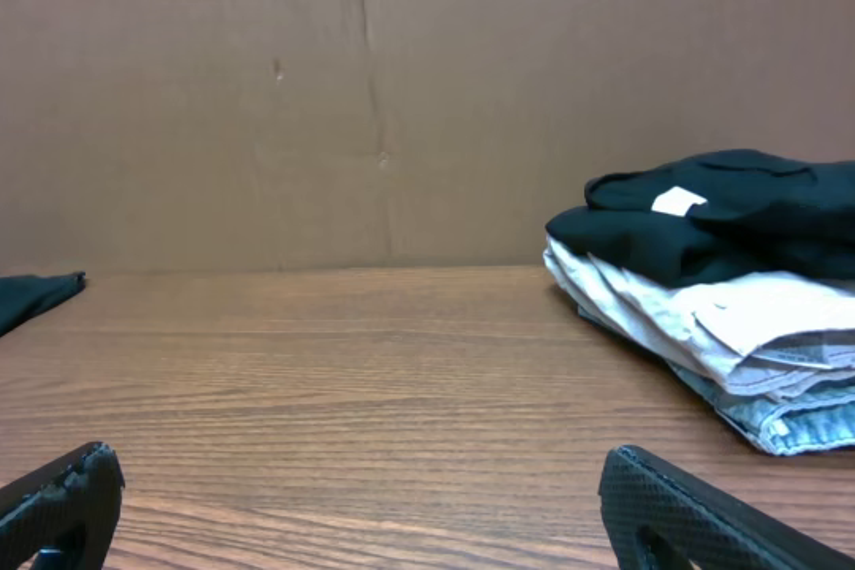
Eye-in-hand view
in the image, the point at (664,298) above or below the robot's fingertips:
above
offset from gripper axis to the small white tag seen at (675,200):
23.8cm right and 3.3cm down
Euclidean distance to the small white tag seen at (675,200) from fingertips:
39.1cm
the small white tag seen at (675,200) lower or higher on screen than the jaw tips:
higher
